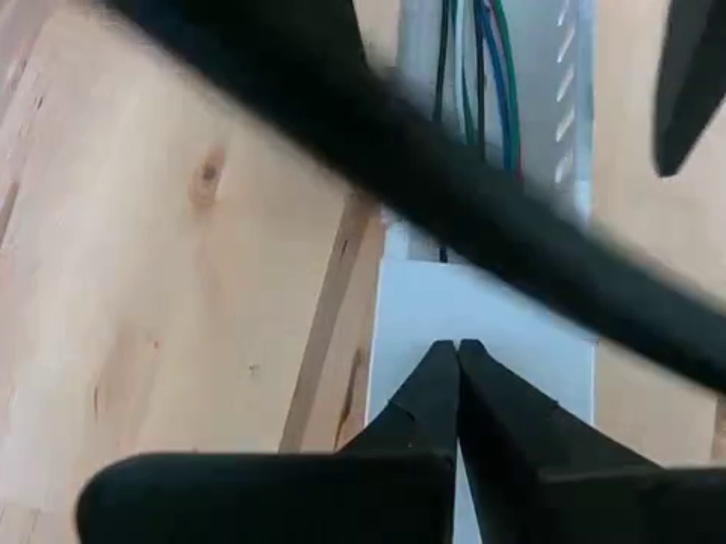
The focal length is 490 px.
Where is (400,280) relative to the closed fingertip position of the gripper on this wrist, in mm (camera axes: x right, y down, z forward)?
(-12, -17, 2)

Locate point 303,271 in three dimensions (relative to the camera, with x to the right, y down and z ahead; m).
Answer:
(-0.017, 0.000, 0.144)

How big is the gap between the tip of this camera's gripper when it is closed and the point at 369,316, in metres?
0.037

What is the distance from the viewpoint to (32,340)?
6.00 inches

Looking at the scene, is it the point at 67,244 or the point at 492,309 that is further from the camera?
the point at 67,244

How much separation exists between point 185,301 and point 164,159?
4.4 centimetres

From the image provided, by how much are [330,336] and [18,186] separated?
107mm

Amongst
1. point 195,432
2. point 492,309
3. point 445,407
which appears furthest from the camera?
point 195,432

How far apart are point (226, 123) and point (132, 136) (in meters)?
0.029

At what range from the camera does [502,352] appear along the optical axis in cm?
10.5

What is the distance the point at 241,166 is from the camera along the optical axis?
0.150 m

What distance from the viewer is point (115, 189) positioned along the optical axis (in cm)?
15.5

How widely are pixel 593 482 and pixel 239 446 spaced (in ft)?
0.378

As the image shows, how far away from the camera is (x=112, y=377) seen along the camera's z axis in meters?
0.148

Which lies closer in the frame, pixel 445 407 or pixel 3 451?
pixel 445 407

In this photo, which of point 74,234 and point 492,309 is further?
point 74,234

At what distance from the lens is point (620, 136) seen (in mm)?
136

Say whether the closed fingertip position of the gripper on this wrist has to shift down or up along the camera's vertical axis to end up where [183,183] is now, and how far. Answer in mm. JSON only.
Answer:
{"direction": "up", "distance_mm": 46}

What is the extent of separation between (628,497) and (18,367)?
0.167m

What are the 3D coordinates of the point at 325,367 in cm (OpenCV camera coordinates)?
(-1.0, 2.7, 14.0)

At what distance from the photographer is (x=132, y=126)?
0.514 feet

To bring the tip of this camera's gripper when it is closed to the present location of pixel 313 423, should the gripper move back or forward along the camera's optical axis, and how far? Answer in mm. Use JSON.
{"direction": "forward", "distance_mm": 31}

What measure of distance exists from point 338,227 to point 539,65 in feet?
0.246

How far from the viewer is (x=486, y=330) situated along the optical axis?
0.106 meters

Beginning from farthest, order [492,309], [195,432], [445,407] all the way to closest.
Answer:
[195,432], [492,309], [445,407]

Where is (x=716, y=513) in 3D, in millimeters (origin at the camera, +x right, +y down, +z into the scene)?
(26, 18, 34)

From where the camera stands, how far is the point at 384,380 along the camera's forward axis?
0.107 metres
